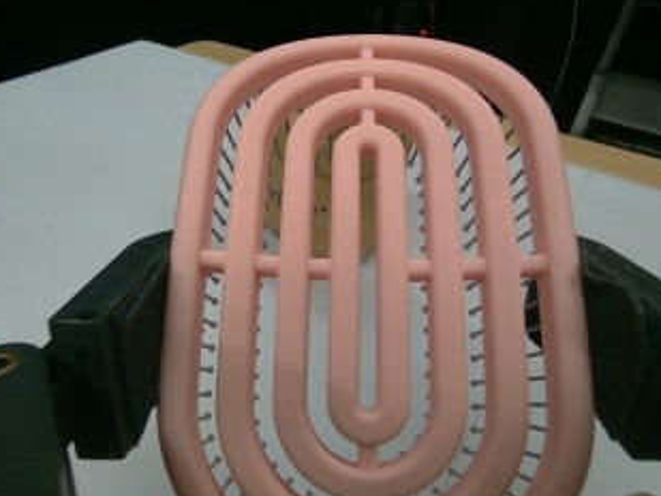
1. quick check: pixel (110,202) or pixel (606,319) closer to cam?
Pixel (606,319)
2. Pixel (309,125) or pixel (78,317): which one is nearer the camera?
Pixel (78,317)
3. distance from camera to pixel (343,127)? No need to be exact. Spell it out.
Three inches
